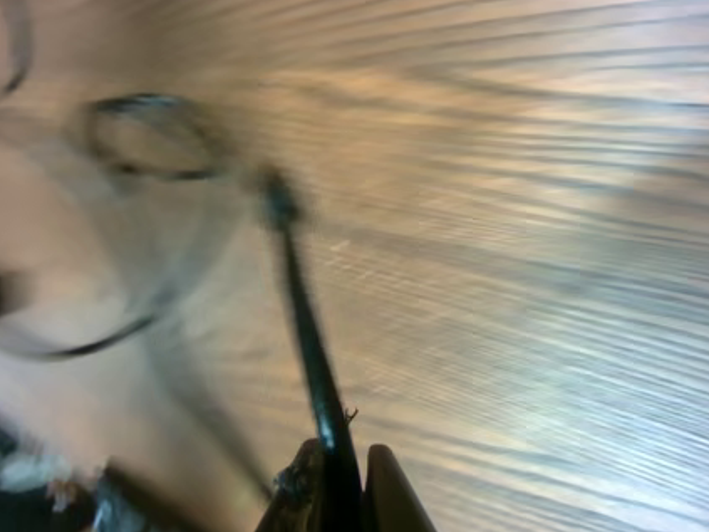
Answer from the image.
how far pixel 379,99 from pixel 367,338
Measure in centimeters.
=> About 12.1 cm.
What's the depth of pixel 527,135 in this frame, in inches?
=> About 8.1 in.
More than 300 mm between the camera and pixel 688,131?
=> Nope
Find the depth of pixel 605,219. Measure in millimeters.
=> Close to 199 mm.
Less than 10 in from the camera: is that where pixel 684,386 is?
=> Yep
